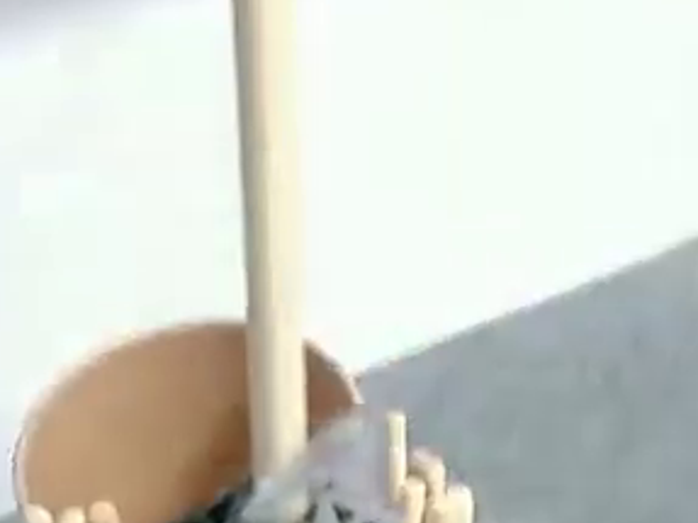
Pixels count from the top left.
> Say which is nearer to the lens: pixel 127,120 or pixel 533,83. Reply in plain English.
Pixel 127,120 is the nearer one.
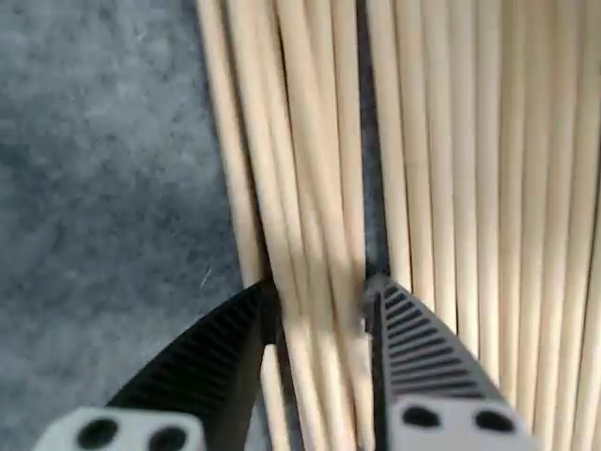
> Say which is nearer to the lens: pixel 248,110 or pixel 45,272. Reply in plain English.
Pixel 248,110 is the nearer one.
